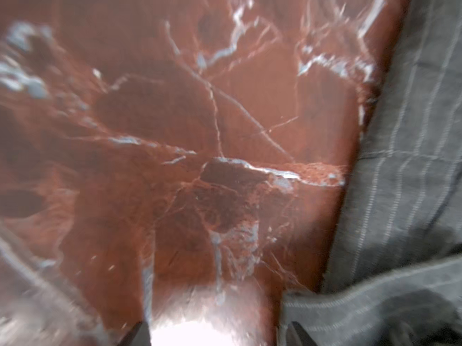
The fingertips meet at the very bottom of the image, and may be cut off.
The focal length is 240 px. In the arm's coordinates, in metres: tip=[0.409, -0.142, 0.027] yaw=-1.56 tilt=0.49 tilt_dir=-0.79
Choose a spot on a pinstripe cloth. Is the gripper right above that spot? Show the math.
Pinstripe cloth: at (424, 300)
Going straight down, the gripper lands at: (205, 318)
Gap right in the picture ≈ 0.101 m
Gap up in the picture ≈ 0.004 m
Picture right, in the arm's axes = (cos(yaw), sin(yaw)) = (cos(-1.56), sin(-1.56)) = (0.011, -1.000)
Picture up, in the arm's axes = (-sin(yaw), cos(yaw)) = (1.000, 0.011)
Move = gap right × picture right + gap up × picture up = 0.101 × (0.011, -1.000) + 0.004 × (1.000, 0.011) = (0.005, -0.101) m
Goal = tip + move = (0.409, -0.142) + (0.005, -0.101) = (0.414, -0.243) m
Distance to move = √(0.005² + (-0.101)²) = 0.101 m
Lined up (within 0.02 m)? 0.101 ≥ 0.02, so no
